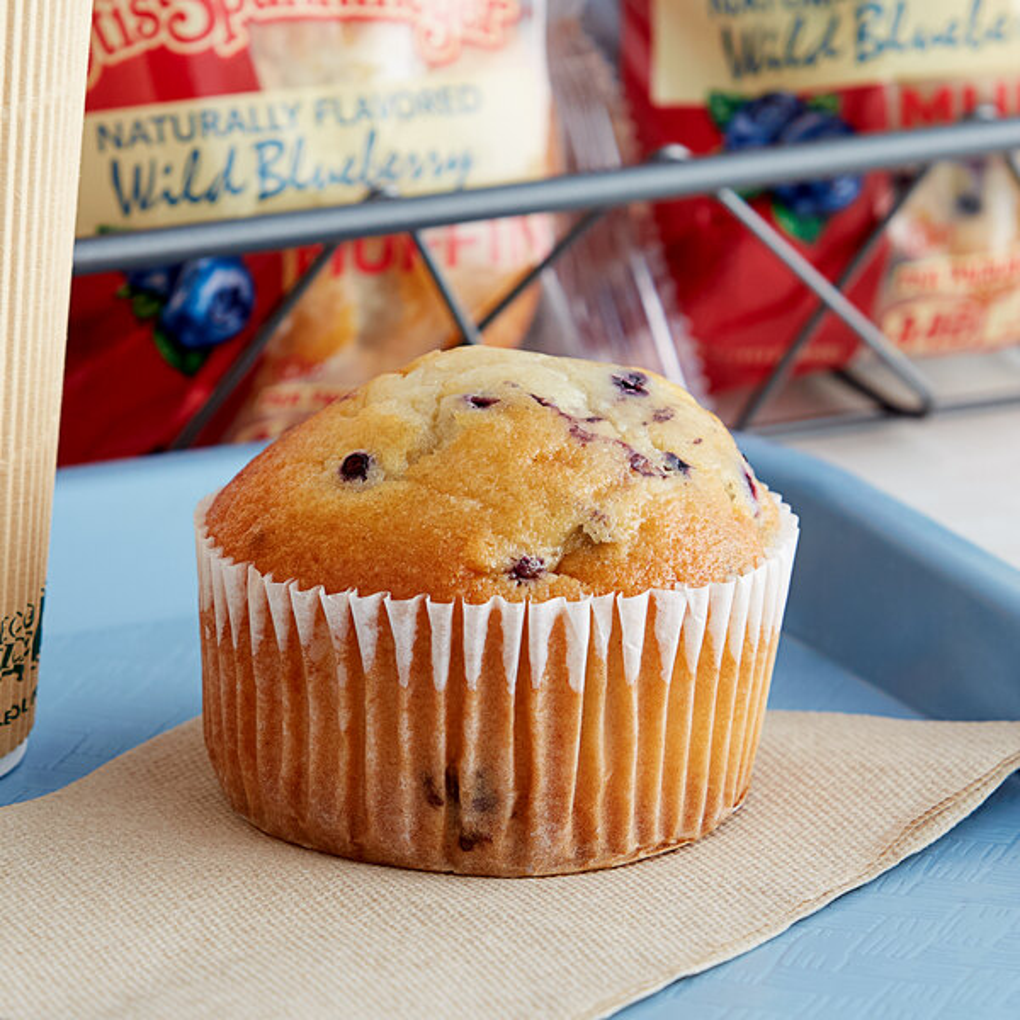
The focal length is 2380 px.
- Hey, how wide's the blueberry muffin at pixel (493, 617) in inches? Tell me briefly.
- Close to 3.1 in.
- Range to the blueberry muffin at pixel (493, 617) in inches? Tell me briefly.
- Roughly 12.2 in from the viewpoint.
